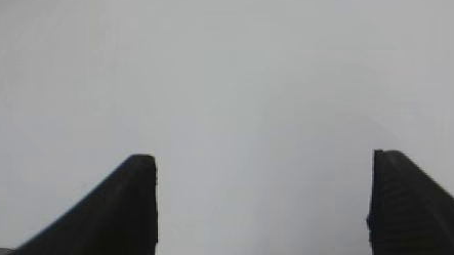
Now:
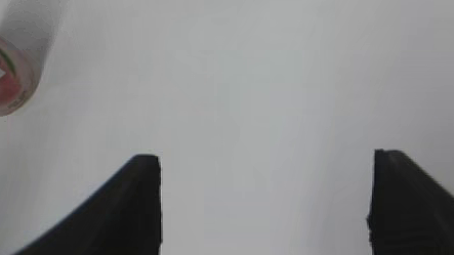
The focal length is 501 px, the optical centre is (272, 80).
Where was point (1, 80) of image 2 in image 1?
out of view
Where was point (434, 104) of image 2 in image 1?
[304, 26]
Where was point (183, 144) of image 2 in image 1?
[84, 60]
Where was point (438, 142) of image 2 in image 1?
[307, 52]
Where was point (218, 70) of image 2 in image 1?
[119, 4]
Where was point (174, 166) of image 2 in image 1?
[74, 76]
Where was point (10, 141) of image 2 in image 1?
out of view
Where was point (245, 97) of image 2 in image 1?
[143, 24]
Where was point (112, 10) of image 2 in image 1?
out of view
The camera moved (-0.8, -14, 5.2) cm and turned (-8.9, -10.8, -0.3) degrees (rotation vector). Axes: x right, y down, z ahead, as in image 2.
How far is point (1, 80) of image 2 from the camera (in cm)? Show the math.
Match in image 1: out of view, so can't triangulate
Depth by eye ≈ 42.1 cm
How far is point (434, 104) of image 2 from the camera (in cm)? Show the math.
Match in image 1: (304, 26)
Lens distortion: small
With the camera's turn undone = (304, 26) rotated by (8.9, 10.8, 0.3) degrees = (404, -58)
Parallax in y = -58 - 104 = -162 px
Pixels from centre = -58 - 80 = -138 px
Depth = (focal length * move down - pixels from centre * move ahead) / parallax = (501 * (-14) - (-138) * 5.2) / (-162) = (-7014 - (-717.6)) / (-162) = -6296.4 / (-162) = 38.9 cm
